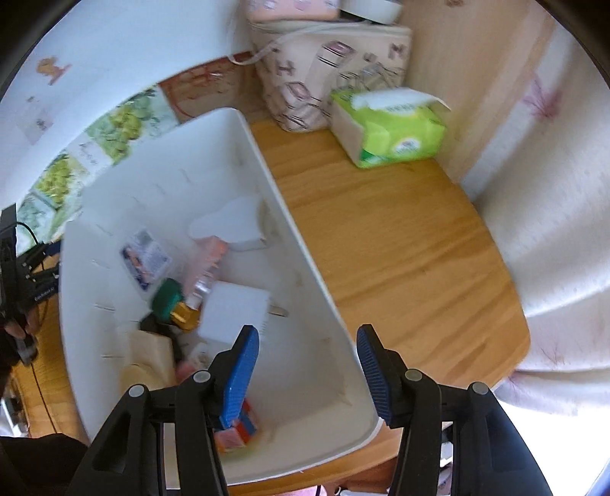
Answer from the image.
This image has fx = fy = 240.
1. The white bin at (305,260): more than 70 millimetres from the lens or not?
yes
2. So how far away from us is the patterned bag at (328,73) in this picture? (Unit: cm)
21.4 centimetres
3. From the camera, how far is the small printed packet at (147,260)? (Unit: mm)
202 millimetres
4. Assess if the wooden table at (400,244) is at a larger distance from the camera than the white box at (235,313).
yes
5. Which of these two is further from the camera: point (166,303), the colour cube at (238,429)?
point (166,303)
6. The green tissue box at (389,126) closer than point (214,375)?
no
